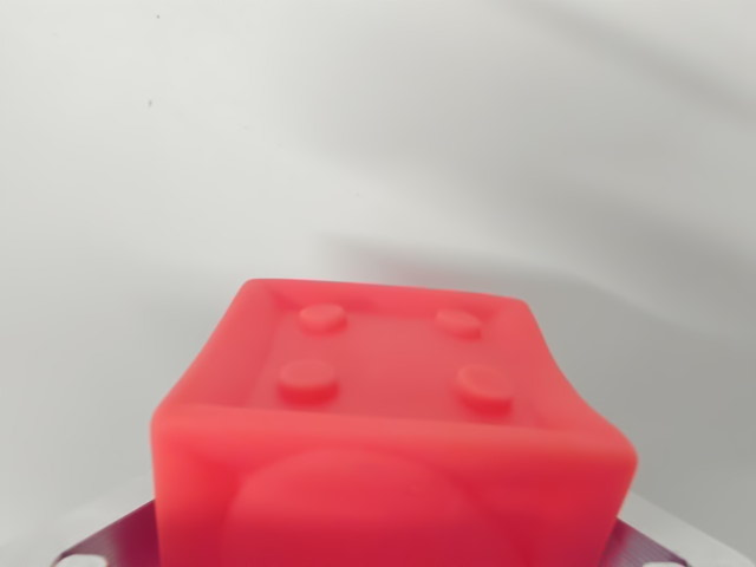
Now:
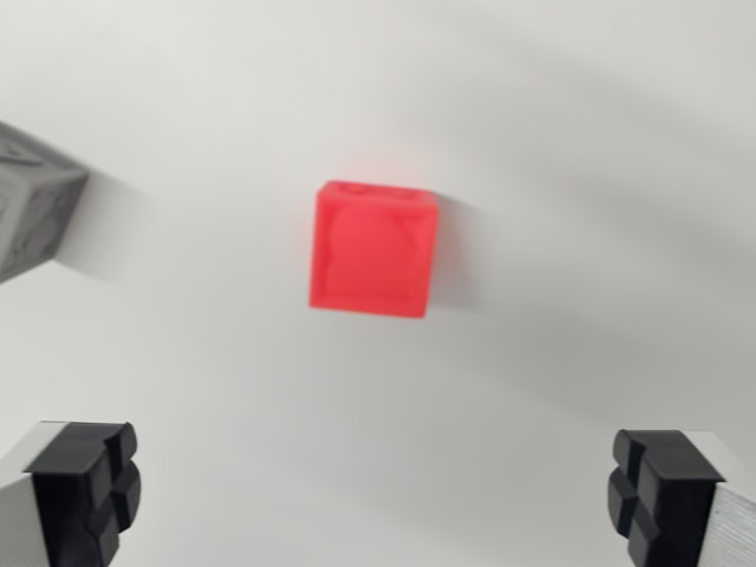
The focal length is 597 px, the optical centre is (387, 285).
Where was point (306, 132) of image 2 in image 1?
[232, 140]
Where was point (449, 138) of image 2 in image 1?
[515, 151]
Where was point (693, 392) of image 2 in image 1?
out of view
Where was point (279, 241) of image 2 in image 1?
[188, 344]
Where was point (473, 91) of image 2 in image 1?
[567, 56]
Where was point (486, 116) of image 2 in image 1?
[591, 106]
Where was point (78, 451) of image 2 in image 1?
on the gripper
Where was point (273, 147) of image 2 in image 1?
[167, 168]
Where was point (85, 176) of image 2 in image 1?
out of view
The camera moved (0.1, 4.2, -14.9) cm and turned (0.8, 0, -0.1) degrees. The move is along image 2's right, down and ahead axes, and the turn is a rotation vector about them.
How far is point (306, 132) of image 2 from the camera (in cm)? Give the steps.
Same point in image 1: (232, 140)
Lens distortion: small
Corrected for the turn = (232, 140) rotated by (-0.8, 0, 0.1) degrees = (233, 149)
Parallax in x = 233 − 306 = -73 px
Pixels from centre = 233 − 387 = -154 px
Depth = (focal length × move right − pixels from centre × move ahead) ÷ parallax = (597 × 0.1 − (-154) × (-14.9)) ÷ (-73) = (59.7 − 2294.6) ÷ (-73) = -2234.9 ÷ (-73) = 30.6 cm
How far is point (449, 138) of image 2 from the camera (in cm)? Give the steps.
Same point in image 1: (515, 151)
Lens distortion: small
Corrected for the turn = (515, 151) rotated by (-0.8, 0, 0.1) degrees = (515, 160)
Parallax in x = 515 − 449 = 66 px
Pixels from centre = 515 − 387 = 128 px
Depth = (focal length × move right − pixels from centre × move ahead) ÷ parallax = (597 × 0.1 − 128 × (-14.9)) ÷ 66 = (59.7 − (-1907.2)) ÷ 66 = 1966.9 ÷ 66 = 29.8 cm
